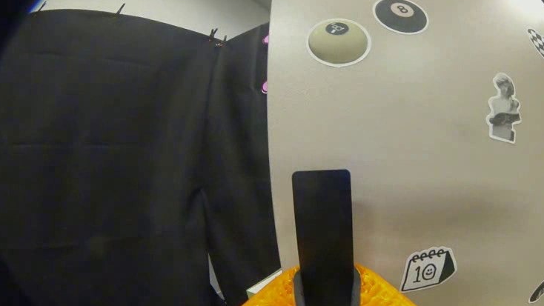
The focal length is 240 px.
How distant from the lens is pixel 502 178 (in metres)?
0.11

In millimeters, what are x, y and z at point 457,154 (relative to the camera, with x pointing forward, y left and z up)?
(121, -115, 1)

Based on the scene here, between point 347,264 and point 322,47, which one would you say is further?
point 322,47

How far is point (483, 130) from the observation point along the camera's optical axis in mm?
116

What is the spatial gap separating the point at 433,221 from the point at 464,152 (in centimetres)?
5.7

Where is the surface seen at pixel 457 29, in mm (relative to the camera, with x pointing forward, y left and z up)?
(122, -130, 116)

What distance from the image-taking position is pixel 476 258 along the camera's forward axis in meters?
0.11

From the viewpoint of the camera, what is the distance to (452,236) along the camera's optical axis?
0.12 meters

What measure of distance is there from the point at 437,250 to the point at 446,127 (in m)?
0.10

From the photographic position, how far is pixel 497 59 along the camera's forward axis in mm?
111

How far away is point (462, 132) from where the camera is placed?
0.395ft

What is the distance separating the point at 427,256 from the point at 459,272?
0.03 m

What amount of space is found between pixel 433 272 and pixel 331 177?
11.0cm

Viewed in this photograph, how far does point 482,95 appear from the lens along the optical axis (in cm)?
11.5

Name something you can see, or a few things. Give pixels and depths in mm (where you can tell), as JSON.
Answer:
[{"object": "calendar-page sticker", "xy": [428, 267], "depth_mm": 120}, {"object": "grey statue bust", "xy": [504, 108], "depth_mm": 110}, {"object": "olive-coloured ball sticker", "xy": [338, 42]}, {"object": "black eight-ball sticker", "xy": [399, 15], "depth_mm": 138}]

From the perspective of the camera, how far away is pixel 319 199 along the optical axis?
118 mm
